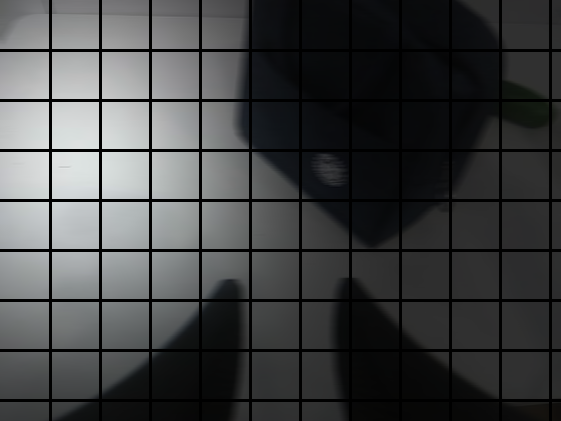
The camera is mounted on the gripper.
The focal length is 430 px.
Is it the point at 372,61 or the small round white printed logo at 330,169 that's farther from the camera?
the small round white printed logo at 330,169
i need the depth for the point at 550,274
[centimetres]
about 40.2 cm
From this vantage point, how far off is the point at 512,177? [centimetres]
about 47.7 cm
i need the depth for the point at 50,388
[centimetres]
about 31.6 cm
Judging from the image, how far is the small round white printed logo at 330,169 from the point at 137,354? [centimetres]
about 21.8 cm
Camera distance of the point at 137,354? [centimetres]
about 33.4 cm
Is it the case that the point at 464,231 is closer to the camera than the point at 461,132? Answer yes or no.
no
